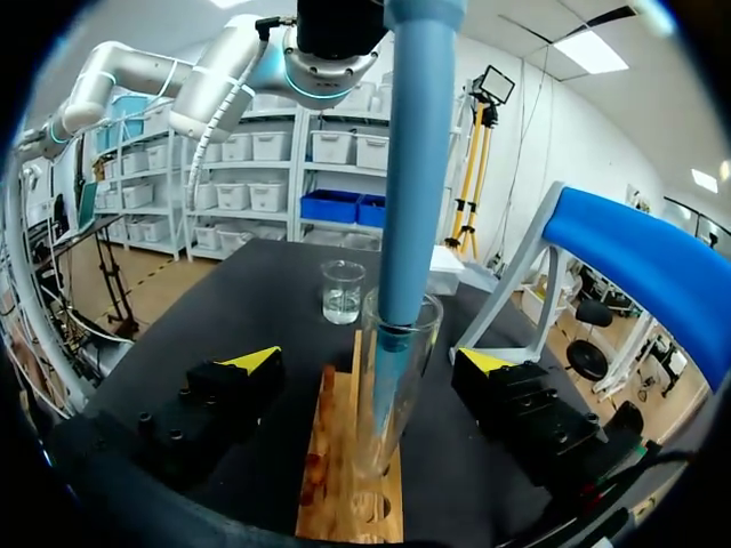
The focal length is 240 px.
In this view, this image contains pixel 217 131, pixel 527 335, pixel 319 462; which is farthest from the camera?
pixel 527 335

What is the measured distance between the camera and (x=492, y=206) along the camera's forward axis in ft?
7.20

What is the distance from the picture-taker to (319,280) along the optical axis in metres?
0.49

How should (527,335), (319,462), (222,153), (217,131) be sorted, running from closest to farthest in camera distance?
1. (319,462)
2. (217,131)
3. (527,335)
4. (222,153)

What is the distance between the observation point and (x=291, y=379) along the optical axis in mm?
257

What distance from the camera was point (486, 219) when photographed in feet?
7.41

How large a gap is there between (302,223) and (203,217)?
1296mm

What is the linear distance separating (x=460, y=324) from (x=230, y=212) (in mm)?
1986

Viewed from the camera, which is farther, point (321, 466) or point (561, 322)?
point (561, 322)

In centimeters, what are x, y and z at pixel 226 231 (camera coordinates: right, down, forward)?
(-130.8, -32.9, 190.0)

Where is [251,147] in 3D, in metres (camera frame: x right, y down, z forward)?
(-0.992, -0.999, 1.662)

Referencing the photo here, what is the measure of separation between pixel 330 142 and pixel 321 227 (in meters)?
0.87

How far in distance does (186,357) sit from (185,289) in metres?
1.83

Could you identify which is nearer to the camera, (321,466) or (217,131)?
(321,466)

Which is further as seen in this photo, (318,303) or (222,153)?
(222,153)

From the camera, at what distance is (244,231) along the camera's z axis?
6.406 feet

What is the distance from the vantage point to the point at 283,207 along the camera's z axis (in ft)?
6.24

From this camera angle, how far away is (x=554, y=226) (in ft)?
0.67

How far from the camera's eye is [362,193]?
7.255 feet

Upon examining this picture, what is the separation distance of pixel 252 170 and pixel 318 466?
246.5 cm

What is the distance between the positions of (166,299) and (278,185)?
1298mm

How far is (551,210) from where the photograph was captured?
211 millimetres

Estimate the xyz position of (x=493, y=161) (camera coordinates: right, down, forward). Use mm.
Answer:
(1227, -1051, 2006)
